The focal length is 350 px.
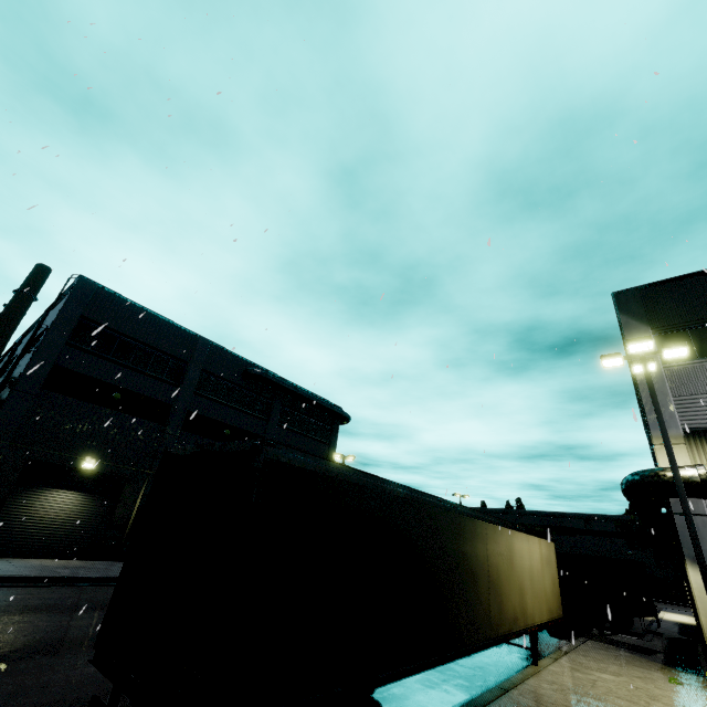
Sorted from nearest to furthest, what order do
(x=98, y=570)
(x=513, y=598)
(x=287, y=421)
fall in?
(x=513, y=598), (x=98, y=570), (x=287, y=421)

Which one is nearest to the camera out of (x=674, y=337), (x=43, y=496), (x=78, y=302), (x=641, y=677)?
(x=641, y=677)

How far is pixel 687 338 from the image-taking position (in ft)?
49.6

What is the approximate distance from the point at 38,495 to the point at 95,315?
1036cm

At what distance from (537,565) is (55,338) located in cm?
2569

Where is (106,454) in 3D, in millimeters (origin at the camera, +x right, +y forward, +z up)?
(-14569, 20859, -5964)

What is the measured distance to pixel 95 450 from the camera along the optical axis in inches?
806

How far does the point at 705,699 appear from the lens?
9719mm

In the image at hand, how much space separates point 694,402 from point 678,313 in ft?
13.6

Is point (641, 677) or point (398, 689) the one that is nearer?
point (398, 689)

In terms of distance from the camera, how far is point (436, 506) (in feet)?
24.7

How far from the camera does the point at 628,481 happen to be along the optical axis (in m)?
13.8

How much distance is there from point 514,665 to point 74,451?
22846 millimetres

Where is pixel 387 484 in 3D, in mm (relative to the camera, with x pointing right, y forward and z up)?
(608, 6375, -2361)

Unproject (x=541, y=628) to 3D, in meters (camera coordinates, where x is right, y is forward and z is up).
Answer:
(5.92, 11.12, -8.63)

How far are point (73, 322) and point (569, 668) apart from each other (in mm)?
27631

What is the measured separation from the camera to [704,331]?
14859 mm

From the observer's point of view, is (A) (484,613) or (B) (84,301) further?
(B) (84,301)

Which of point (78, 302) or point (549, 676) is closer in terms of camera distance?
point (549, 676)

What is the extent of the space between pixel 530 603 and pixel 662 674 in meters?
5.67

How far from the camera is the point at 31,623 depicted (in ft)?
31.3

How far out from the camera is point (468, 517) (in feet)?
28.4

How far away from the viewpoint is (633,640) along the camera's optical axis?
17.1 metres
